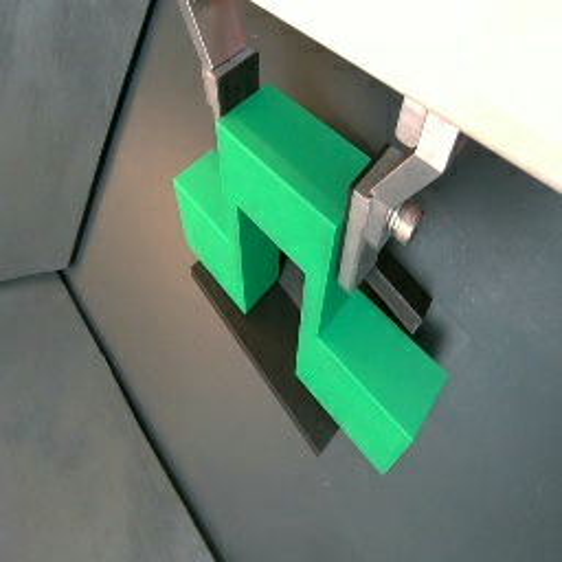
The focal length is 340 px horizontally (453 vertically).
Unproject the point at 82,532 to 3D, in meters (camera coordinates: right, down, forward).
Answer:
(-0.160, 0.157, 0.281)

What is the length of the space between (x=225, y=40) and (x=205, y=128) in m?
0.13

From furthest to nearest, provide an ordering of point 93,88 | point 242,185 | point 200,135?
point 93,88
point 200,135
point 242,185

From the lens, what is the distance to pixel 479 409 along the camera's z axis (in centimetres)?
18.4

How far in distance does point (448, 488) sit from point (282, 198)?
16.2cm

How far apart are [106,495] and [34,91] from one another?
0.862 ft

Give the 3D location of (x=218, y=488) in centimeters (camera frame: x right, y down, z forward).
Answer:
(-4.7, 12.9, 28.3)

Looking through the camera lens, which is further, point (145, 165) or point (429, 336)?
point (145, 165)

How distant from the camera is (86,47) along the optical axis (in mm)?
273

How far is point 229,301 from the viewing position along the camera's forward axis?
0.22 metres

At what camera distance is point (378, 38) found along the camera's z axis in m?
0.07

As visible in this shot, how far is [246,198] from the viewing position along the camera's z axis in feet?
0.49

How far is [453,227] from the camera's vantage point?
0.601 feet

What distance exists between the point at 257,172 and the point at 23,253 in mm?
319

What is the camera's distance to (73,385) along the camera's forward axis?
0.32 m

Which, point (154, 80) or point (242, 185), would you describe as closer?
point (242, 185)

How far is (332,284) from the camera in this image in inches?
5.50

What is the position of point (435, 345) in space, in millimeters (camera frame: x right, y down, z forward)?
(91, 28, 193)

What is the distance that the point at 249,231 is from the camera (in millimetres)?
179

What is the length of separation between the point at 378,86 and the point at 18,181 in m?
0.32

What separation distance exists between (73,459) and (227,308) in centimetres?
20.0

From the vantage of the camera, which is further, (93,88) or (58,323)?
(58,323)

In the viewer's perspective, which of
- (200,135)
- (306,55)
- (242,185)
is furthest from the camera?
(200,135)
